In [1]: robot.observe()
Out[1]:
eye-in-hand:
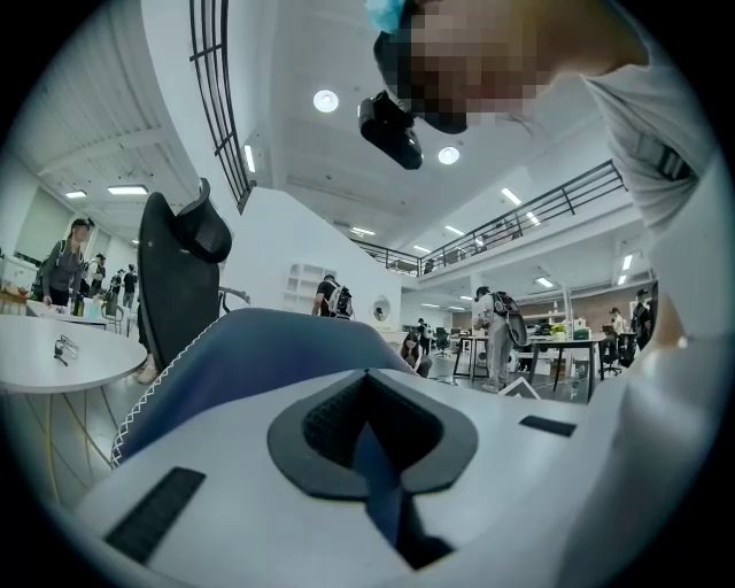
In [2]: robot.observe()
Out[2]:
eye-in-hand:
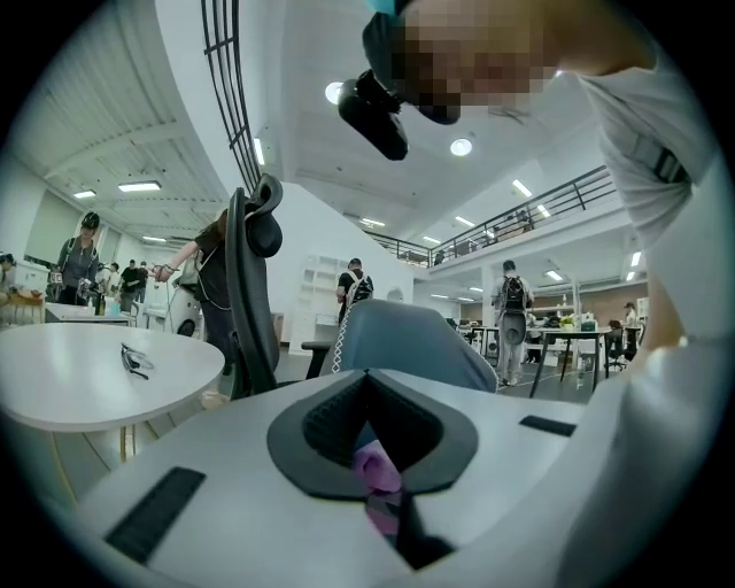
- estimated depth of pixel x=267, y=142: 3.74 m
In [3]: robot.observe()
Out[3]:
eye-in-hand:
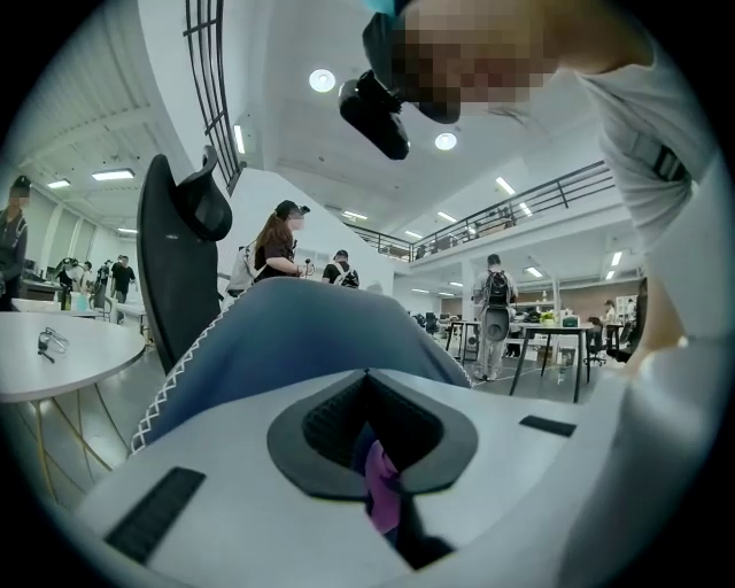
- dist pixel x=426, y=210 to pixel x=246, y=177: 5.76 m
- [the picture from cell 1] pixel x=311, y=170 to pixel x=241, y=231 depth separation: 2.01 m
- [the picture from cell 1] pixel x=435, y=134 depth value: 3.14 m
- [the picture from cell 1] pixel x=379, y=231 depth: 7.47 m
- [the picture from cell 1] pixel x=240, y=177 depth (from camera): 2.50 m
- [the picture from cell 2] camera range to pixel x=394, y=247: 5.66 m
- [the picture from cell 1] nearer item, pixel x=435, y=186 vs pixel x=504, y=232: Pixel x=504, y=232
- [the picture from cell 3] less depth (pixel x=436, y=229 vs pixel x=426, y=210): Pixel x=426, y=210
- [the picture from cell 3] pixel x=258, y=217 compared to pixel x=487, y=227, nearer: Pixel x=258, y=217
